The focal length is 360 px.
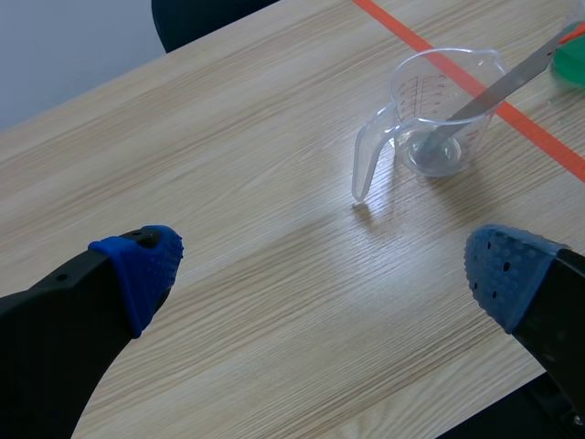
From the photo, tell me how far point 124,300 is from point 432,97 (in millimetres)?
336

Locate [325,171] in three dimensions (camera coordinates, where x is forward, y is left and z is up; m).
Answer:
(0.378, -0.032, 0.058)

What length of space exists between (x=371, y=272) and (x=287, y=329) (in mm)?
88

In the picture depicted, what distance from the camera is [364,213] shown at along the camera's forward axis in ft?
1.131

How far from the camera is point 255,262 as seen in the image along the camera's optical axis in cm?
34.2

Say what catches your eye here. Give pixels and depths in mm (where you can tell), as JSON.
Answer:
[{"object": "metal spatula", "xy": [487, 93], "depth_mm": 278}, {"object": "clear cup", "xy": [439, 110]}]

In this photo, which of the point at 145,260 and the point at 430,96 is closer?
the point at 145,260

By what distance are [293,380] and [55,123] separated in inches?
19.60

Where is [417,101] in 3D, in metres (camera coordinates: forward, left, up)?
(0.344, -0.117, 0.120)

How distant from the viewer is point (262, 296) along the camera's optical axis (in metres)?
0.323

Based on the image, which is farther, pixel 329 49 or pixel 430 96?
pixel 329 49

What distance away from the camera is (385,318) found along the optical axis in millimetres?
293

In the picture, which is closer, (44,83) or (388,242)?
(388,242)

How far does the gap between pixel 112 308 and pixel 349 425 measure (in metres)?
0.231

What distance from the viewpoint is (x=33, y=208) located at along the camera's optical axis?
0.437m

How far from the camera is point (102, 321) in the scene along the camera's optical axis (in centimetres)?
8.2

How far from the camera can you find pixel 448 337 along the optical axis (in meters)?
0.276

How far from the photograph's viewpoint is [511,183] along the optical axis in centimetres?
32.9
